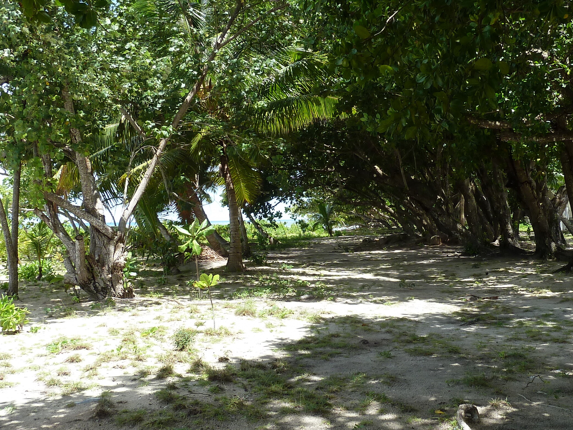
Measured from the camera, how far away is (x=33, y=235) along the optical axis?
1677 cm

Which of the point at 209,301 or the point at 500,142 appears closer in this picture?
the point at 209,301

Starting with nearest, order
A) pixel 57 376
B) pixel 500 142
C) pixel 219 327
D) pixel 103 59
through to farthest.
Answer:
pixel 57 376 < pixel 219 327 < pixel 103 59 < pixel 500 142

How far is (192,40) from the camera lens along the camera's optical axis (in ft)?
38.6

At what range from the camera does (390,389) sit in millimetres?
5567

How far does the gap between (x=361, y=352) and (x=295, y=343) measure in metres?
1.02

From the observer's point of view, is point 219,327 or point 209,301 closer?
point 219,327

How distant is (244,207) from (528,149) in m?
11.8

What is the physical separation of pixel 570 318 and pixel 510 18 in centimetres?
513

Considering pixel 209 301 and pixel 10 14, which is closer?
pixel 10 14

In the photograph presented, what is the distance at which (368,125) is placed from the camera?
12289 millimetres

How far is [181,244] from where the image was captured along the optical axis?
16424 millimetres

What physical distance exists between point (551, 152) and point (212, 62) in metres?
8.09

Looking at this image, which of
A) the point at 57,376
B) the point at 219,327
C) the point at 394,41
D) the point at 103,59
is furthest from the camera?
the point at 103,59

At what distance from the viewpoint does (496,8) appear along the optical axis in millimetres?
4285

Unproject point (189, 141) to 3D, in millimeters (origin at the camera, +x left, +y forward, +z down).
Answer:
(2334, 15705, -1765)

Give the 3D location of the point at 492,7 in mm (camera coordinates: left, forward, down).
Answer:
(-1384, 4218, -1389)

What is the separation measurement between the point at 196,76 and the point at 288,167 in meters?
9.52

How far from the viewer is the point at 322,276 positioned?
16.3 meters

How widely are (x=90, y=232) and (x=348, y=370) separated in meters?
7.94

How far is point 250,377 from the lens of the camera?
6.18 meters

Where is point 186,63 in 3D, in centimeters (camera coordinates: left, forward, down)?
(171, 1120, -260)

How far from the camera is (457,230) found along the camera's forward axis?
2137 centimetres
